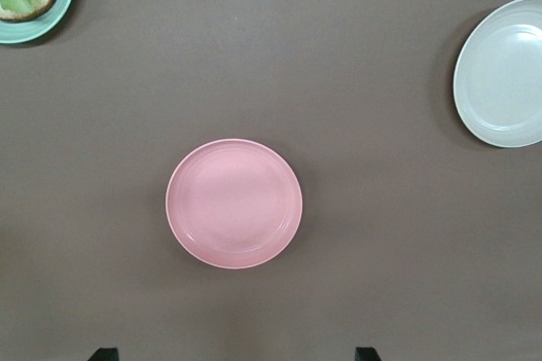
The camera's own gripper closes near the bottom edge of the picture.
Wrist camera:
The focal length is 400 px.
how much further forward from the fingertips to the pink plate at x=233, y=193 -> 436 mm
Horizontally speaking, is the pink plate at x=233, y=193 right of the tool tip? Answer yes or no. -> no
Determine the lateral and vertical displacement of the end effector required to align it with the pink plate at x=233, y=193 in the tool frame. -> left: 34 mm / up: 43 mm
